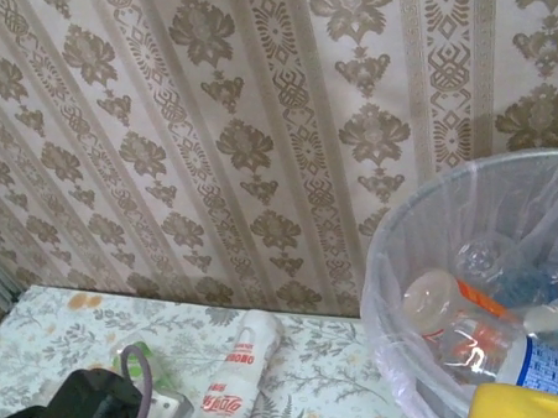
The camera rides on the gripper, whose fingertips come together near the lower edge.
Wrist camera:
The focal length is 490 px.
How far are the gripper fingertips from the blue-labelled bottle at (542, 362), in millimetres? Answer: about 293 millimetres
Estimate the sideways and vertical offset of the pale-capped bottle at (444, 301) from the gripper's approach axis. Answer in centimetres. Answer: 17.8 centimetres to the right / 14.5 centimetres down
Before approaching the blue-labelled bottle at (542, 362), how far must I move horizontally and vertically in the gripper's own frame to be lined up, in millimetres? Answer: 201 millimetres to the right / 133 millimetres down
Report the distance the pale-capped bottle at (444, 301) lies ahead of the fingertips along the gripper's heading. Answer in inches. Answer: about 10.0 inches
